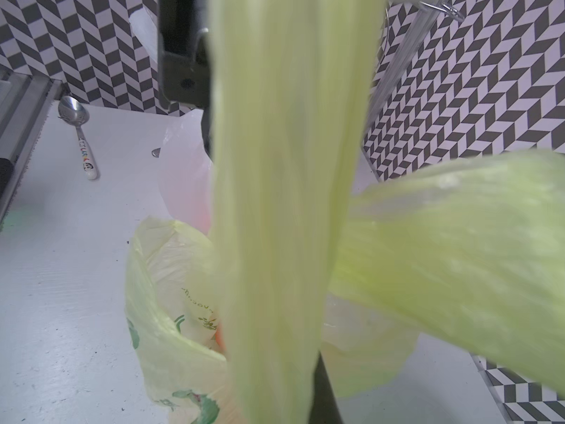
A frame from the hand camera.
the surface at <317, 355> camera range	66 millimeters.
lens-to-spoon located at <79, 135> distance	432 millimeters.
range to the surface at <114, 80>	496 millimeters.
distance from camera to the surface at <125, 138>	471 millimeters.
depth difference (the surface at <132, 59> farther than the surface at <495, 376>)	70 millimeters.
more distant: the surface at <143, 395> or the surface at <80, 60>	The surface at <80, 60>.
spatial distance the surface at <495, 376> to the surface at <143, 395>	559 millimeters.
